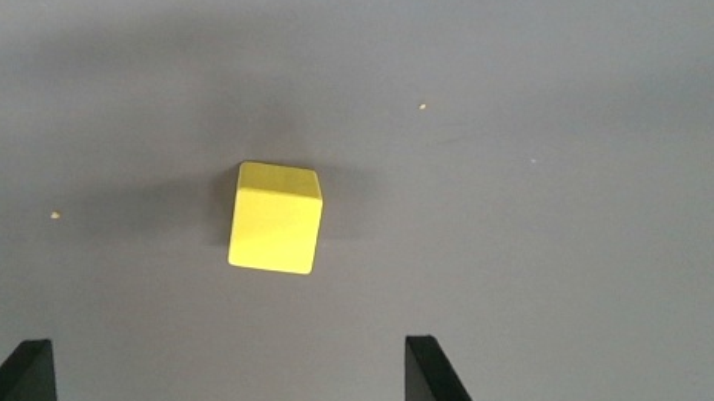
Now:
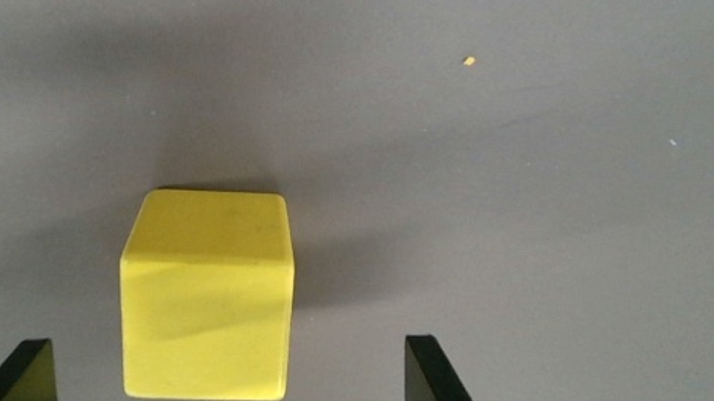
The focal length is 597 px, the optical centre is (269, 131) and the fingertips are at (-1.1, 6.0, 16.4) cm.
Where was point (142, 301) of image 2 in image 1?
[243, 212]
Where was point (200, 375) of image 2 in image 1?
[268, 256]
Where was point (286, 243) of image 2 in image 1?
[318, 193]
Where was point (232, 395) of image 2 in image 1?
[283, 269]
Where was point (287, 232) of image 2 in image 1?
[319, 190]
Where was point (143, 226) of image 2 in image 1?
[244, 175]
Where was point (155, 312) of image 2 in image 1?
[249, 220]
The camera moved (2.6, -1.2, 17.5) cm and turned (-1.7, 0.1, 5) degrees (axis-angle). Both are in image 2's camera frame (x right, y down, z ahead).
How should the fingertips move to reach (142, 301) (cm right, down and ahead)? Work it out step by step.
Match in image 1: (243, 212)
Lens distortion: small
Corrected for the turn = (243, 212) rotated by (1.7, -0.1, -5) degrees = (248, 196)
Shift in x = 248 - 142 = 106 px
Pixels from centre = 248 - 269 = -21 px
Depth = (focal length * move right - pixels from centre * move ahead) / shift = (597 * 2.6 - (-21) * 17.5) / 106 = (1552.2 - (-367.5)) / 106 = 1919.7 / 106 = 18.1 cm
Right of the camera = (x - centre x) * depth / focal length = (142 - 269) * 18.1 / 597 = -3.9 cm
Down from the camera = (y - centre y) * depth / focal length = (301 - 131) * 18.1 / 597 = 5.2 cm
From the fingertips = (right, down, depth) - fingertips = (-3.9, 5.2, 18.1) - (-1.1, 6.0, 16.4) = (-2.8, -0.8, 1.7) cm
If I closed now, would that point be between the fingertips? no
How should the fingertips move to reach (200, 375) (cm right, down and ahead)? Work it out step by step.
Match in image 1: (268, 256)
Lens distortion: small
Corrected for the turn = (268, 256) rotated by (1.7, -0.1, -5) degrees = (277, 237)
Shift in y = 237 - 375 = -138 px
Pixels from centre = 237 - 131 = 106 px
Depth = (focal length * move down - pixels from centre * move ahead) / shift = (597 * (-1.2) - 106 * 17.5) / (-138) = (-716.4 - 1855) / (-138) = -2571.4 / (-138) = 18.6 cm
Right of the camera = (x - centre x) * depth / focal length = (200 - 269) * 18.6 / 597 = -2.1 cm
Down from the camera = (y - centre y) * depth / focal length = (375 - 131) * 18.6 / 597 = 7.6 cm
From the fingertips = (right, down, depth) - fingertips = (-2.1, 7.6, 18.6) - (-1.1, 6.0, 16.4) = (-1.0, 1.6, 2.2) cm
If I closed now, would that point be between the fingertips? no
